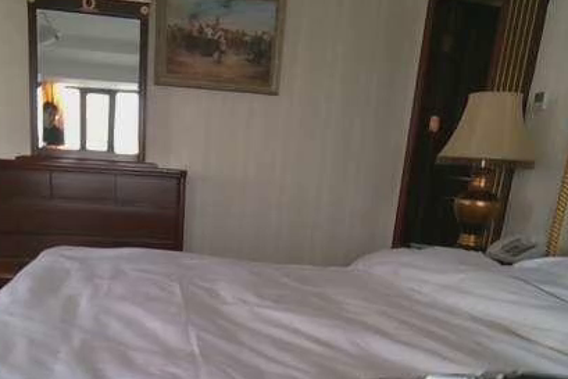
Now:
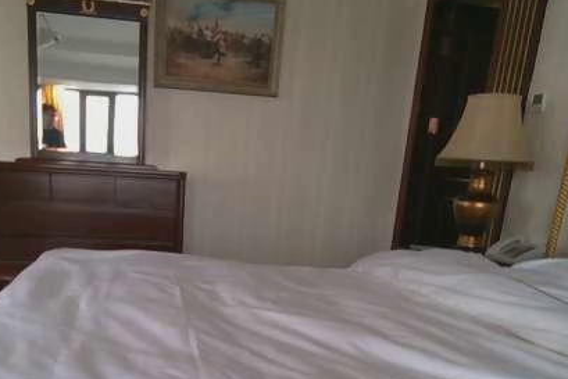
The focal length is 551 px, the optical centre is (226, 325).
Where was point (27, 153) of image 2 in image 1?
[27, 151]
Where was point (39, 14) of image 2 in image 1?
[40, 12]
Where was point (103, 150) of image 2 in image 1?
[103, 148]
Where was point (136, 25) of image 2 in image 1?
[137, 23]
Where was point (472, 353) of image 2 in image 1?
[473, 352]
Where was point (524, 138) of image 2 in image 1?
[525, 136]
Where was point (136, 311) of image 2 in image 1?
[137, 309]
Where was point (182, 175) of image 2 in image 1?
[183, 173]
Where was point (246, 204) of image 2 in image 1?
[246, 203]
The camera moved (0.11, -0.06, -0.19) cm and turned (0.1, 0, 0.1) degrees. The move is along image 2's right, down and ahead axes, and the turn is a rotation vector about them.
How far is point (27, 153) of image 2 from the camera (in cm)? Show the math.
In image 1: (27, 151)
Lens distortion: small
Corrected for the turn = (27, 151) rotated by (-0.1, 0, -0.1) degrees = (27, 152)
Shift in y = 152 − 153 = -1 px, too small to triangulate
Depth by eye ≈ 341.6 cm
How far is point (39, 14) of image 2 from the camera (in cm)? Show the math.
In image 1: (40, 12)
Lens distortion: small
Corrected for the turn = (40, 12) rotated by (-0.1, 0, -0.1) degrees = (40, 14)
Shift in x = 40 − 39 = 1 px, too small to triangulate
Depth by eye ≈ 319.8 cm
